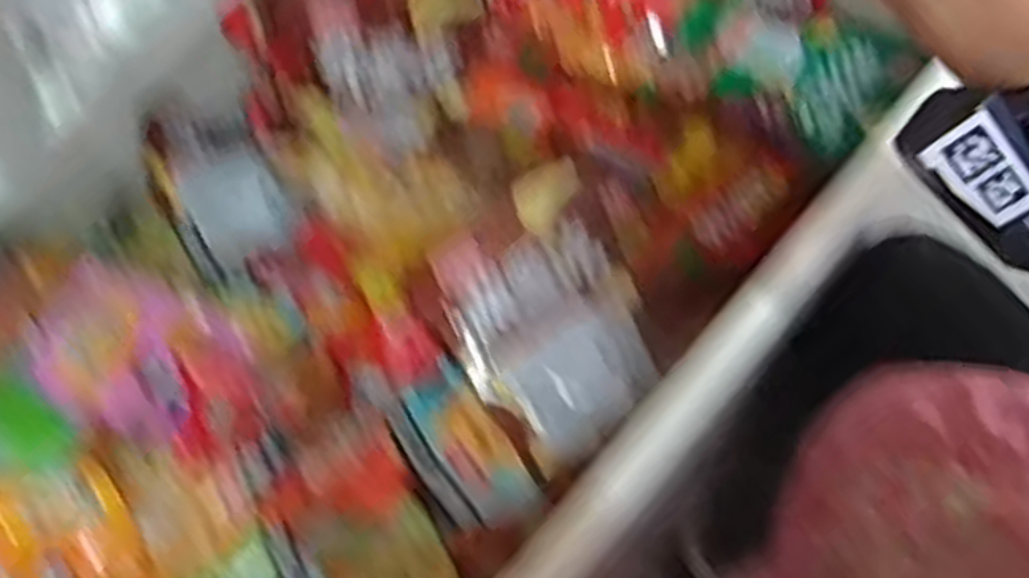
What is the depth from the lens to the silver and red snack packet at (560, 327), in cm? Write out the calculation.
Edges: (470, 237), (589, 457)
True span parallel to the image plane ≈ 20.1 cm
Span in the image = sqrt((589 - 470)^2 + (457 - 237)^2) = 250 px
Focal length ≈ 1070 px
Depth = focal length * true span / span in the image = 1070 * 20.1 / 250 = 86.0 cm
